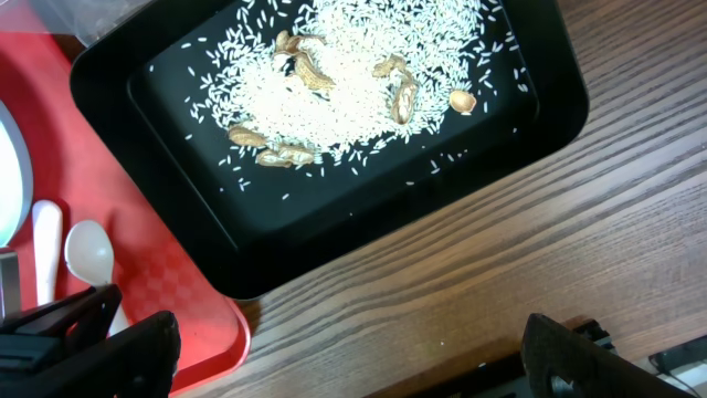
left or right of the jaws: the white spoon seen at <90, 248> Left.
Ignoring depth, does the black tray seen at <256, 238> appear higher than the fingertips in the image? Yes.
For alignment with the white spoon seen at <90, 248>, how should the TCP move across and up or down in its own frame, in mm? Left 209 millimeters, then down 83 millimeters.
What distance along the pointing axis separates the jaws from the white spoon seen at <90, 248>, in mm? Around 169 millimeters.
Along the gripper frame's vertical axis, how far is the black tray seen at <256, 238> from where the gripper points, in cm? Down 7 centimeters.
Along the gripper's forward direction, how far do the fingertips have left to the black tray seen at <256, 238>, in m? Around 0.17 meters.
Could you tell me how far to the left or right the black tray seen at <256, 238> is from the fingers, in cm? Left 7 centimeters.
